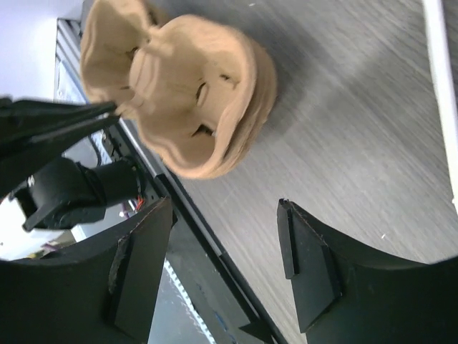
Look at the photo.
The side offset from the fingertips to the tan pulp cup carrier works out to 1.1 inches left.
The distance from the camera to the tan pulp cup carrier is 9.3 inches.
